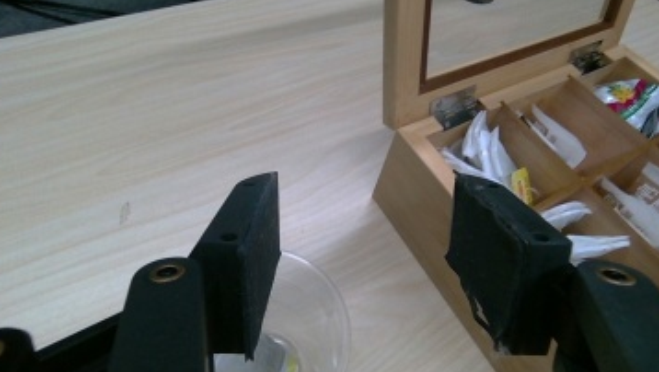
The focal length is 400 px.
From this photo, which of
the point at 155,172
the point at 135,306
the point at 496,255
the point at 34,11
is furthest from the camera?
the point at 34,11

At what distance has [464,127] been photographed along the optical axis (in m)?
0.256

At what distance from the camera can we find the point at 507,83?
0.272m

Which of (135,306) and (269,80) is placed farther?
(269,80)

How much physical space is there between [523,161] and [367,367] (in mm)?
163

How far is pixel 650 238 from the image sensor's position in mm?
243

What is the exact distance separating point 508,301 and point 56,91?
0.375 meters

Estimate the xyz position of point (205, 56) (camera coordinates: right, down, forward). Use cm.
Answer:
(-11.5, -12.0, 37.0)

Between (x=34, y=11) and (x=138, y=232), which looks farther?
(x=34, y=11)

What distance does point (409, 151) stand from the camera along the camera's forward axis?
236 mm

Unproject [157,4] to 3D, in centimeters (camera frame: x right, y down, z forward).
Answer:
(-63.0, -66.5, 146.2)

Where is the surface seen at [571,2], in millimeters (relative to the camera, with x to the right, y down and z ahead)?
(172, -130, 279)

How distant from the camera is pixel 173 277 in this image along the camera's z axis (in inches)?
2.65

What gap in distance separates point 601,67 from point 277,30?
11.36 inches

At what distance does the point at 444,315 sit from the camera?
254mm

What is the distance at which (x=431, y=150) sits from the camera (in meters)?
0.232

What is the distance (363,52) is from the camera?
0.396 metres

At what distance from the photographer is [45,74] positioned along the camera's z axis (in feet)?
1.106

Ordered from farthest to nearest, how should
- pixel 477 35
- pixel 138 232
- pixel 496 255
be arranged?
pixel 138 232 > pixel 477 35 > pixel 496 255

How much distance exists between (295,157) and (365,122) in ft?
0.235

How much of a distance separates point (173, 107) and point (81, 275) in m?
0.149

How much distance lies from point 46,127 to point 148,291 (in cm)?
31.3
